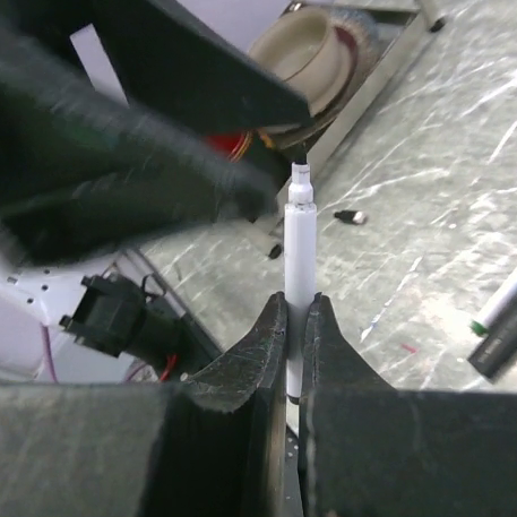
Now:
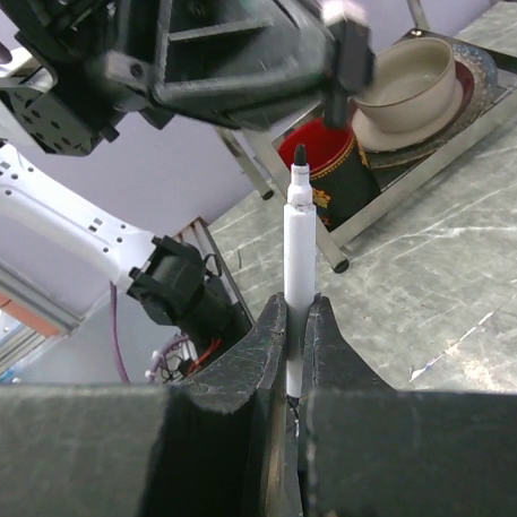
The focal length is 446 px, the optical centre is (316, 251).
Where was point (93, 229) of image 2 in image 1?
[13, 280]
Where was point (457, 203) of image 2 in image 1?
[369, 161]
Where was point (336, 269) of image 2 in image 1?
[271, 256]
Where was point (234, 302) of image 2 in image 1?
[182, 315]
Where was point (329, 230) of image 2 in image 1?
[252, 220]
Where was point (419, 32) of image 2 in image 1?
[298, 5]
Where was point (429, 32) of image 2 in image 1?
[307, 3]
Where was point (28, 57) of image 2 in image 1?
out of view
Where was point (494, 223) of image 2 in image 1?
[406, 172]
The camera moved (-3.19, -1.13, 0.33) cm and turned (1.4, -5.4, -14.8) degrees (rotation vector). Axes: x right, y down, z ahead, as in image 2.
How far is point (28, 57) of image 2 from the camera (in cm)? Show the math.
Same point in image 1: out of view, so can't triangulate
Depth by eye ≈ 30.5 cm
